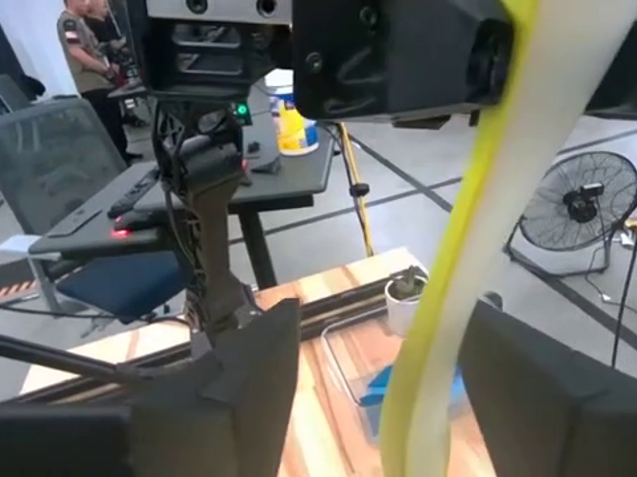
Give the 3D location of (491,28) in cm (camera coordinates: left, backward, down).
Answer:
(-2.7, -6.6, -3.3)

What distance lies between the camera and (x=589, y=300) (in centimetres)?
190.1

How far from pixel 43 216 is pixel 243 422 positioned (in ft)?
6.005

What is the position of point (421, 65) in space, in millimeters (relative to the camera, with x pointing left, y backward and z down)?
(-20, -84, -34)

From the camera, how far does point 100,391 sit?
707 mm

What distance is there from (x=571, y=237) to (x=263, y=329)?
7.652 ft

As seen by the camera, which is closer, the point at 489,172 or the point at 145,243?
the point at 489,172

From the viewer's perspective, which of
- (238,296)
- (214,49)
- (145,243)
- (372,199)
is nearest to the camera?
(214,49)

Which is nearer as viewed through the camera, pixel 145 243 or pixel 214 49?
pixel 214 49

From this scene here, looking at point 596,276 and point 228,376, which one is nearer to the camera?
point 228,376

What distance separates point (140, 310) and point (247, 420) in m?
1.622

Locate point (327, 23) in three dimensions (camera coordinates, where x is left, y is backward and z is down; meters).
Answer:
(-0.002, -0.115, -0.058)

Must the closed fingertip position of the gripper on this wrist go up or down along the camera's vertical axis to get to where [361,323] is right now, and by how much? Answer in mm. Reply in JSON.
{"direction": "down", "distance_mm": 132}

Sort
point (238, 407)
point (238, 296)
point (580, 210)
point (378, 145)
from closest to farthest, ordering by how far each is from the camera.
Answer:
point (238, 407)
point (238, 296)
point (580, 210)
point (378, 145)

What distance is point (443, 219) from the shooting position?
2.802 meters

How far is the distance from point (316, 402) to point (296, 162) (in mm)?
650

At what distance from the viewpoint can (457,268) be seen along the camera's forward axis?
0.250 ft

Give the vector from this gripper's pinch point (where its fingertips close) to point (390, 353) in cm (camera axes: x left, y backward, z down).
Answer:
(-10.1, -57.9, 16.6)

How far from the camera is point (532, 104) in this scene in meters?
0.067

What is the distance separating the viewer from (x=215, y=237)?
0.563m

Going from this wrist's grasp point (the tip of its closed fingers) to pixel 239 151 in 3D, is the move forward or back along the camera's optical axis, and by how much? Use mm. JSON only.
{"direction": "forward", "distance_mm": 383}

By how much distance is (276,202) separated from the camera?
3.261 feet

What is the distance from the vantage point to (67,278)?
1.733 meters

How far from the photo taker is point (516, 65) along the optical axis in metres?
0.065

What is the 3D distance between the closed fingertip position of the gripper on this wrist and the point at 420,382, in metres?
0.025

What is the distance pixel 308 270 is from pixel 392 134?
2534mm

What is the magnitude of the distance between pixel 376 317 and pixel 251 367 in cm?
72.0
